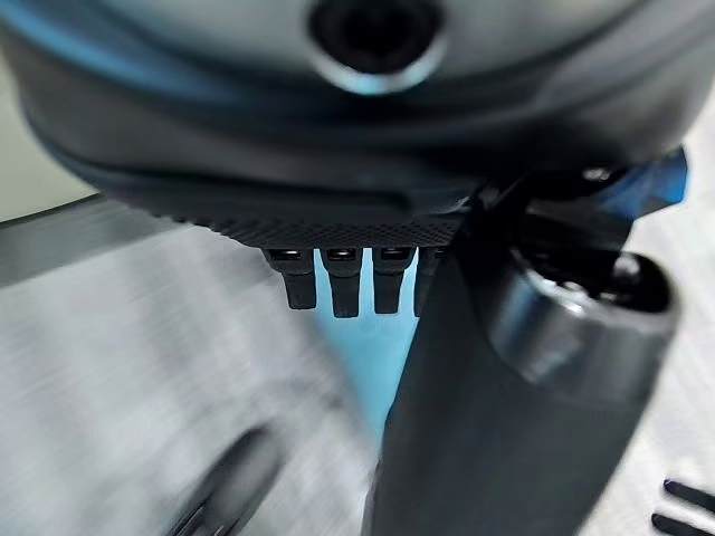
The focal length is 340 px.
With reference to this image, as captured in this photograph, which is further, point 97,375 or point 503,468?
point 97,375

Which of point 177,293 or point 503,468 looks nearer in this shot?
point 503,468

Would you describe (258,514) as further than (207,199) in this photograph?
Yes

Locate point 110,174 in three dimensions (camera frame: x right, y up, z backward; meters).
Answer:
(-0.046, 0.019, -0.059)

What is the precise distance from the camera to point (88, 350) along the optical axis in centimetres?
48.8

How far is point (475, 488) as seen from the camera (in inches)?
2.63

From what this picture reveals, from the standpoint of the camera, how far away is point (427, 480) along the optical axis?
7.5cm

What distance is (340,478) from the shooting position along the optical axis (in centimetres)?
53.5

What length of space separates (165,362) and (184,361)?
0.026 metres

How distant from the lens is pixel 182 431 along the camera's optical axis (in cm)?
49.5

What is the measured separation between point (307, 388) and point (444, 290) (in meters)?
0.529

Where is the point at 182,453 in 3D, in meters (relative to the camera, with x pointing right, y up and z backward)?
(-0.275, -0.249, -0.488)

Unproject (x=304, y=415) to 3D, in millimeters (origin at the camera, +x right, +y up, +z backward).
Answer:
(-110, -215, -540)

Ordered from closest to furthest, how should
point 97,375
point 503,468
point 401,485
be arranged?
point 503,468
point 401,485
point 97,375

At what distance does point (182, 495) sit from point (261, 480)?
107mm

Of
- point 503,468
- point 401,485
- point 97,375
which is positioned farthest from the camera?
point 97,375

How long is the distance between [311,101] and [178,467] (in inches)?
23.15

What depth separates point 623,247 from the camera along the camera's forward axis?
0.066m

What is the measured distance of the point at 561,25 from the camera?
0.043 m

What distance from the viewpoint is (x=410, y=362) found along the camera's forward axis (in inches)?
3.02

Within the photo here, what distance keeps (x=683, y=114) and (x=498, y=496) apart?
74 mm

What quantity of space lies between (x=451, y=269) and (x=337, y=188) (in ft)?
0.086

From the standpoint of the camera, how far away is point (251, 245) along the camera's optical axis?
0.094 meters
